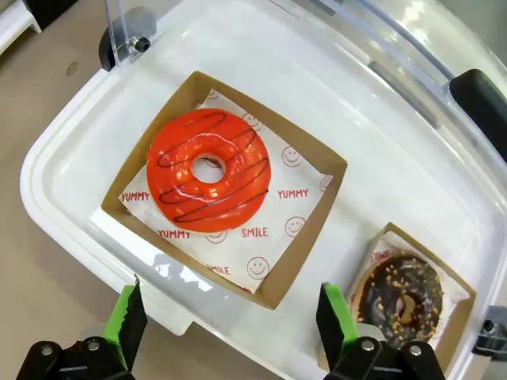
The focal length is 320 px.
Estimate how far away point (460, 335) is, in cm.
23.5
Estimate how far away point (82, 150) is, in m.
0.23
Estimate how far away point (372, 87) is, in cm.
28.4
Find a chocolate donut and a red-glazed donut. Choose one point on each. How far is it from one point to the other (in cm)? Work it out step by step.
Chocolate donut: pixel (399, 301), depth: about 23.1 cm
Red-glazed donut: pixel (197, 205), depth: about 21.6 cm
Offset in the image plane: about 18.3 cm
Depth offset = 23.1 - 21.6 = 1.5 cm
Straight-line distance = sqrt(offset in the image plane^2 + depth offset^2) = sqrt(18.3^2 + 1.5^2) = 18.4 cm
